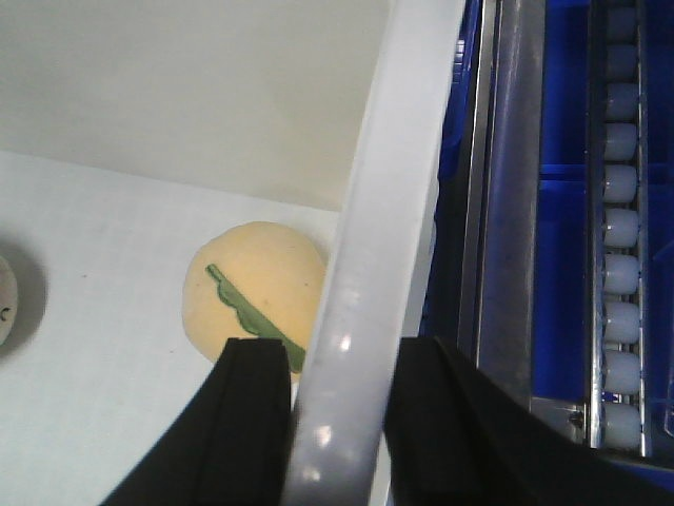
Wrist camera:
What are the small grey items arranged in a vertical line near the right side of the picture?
They are rollers mounted in a metal track.
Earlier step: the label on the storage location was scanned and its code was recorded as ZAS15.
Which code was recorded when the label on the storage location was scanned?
The recorded code was ZAS15.
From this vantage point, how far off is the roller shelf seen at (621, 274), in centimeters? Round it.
Judging by eye, the roller shelf seen at (621, 274) is 37 cm from the camera.
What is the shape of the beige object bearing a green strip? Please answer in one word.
Round
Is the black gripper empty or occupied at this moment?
The gripper is occupied, as a pale elongated object is between its fingers.
